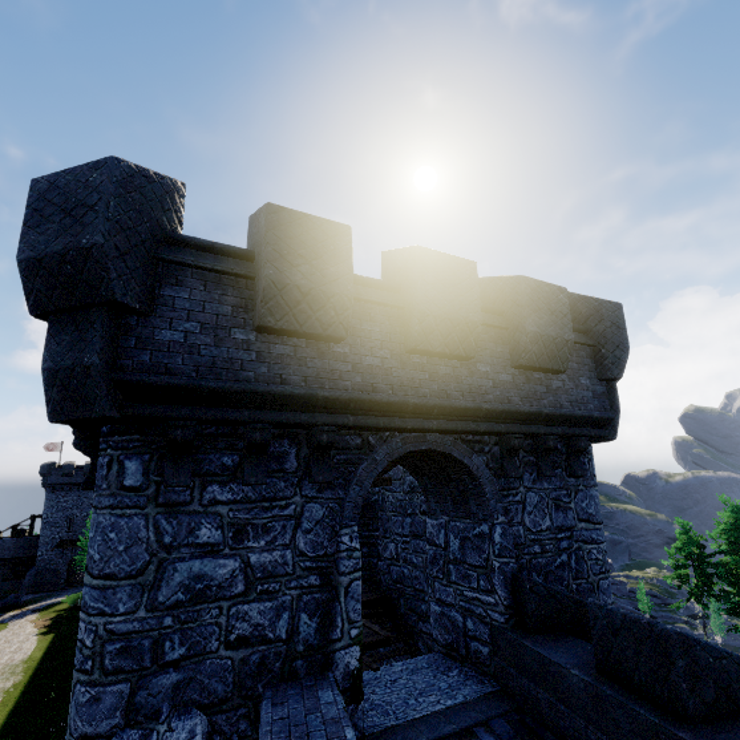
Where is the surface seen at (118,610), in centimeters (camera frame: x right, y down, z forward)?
(-299, 288, 502)

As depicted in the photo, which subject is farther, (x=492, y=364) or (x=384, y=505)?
(x=384, y=505)

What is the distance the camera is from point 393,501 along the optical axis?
13985mm

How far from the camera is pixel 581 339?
9586 millimetres

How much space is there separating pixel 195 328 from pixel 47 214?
84.9 inches

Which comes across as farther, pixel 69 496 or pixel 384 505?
pixel 69 496

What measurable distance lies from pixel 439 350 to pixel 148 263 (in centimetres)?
451

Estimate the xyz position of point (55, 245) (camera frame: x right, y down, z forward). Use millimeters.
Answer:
(-3736, -1476, 5194)

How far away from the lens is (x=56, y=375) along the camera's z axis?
17.0 ft

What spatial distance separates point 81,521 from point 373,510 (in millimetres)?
64983

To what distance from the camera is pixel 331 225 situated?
659 cm

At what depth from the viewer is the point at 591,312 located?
10050mm

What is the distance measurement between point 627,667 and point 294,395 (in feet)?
18.0

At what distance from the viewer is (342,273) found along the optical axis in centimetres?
647

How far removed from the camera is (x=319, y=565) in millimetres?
6235

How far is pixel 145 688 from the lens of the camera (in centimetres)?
495

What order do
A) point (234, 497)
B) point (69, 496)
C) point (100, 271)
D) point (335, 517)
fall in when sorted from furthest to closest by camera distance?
1. point (69, 496)
2. point (335, 517)
3. point (234, 497)
4. point (100, 271)

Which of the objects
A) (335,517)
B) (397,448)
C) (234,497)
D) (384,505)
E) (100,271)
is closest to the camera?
(100,271)

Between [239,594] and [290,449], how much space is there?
2058 millimetres

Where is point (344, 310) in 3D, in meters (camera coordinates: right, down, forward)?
(-0.37, -0.89, 6.45)

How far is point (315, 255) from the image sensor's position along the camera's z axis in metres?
6.32

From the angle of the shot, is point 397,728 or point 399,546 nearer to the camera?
point 397,728

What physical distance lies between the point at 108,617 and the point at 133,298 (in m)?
3.83
